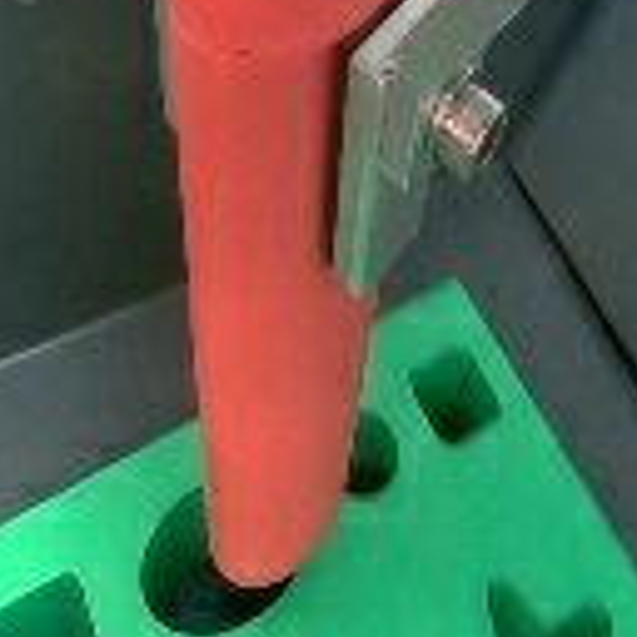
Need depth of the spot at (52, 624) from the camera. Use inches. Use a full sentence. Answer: The spot at (52, 624) lies at roughly 9.9 inches from the camera.
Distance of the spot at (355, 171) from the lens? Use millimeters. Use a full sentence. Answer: The spot at (355, 171) is at a depth of 118 millimeters.
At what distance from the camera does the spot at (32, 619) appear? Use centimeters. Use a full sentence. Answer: The distance between the lens and the spot at (32, 619) is 24.3 centimeters.
